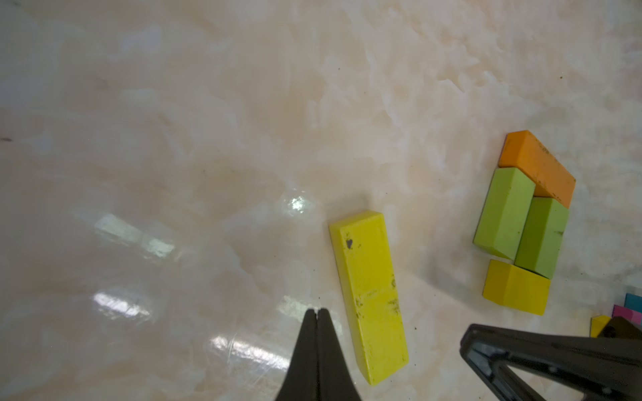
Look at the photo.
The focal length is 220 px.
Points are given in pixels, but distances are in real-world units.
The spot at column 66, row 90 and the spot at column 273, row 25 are 89 millimetres apart.
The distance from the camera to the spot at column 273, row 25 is 112 millimetres.
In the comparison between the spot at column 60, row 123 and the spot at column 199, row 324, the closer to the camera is the spot at column 60, row 123.
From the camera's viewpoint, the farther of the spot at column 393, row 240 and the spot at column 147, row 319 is the spot at column 393, row 240.
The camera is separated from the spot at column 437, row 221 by 159 millimetres.
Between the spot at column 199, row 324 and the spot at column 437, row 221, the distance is 156 millimetres.
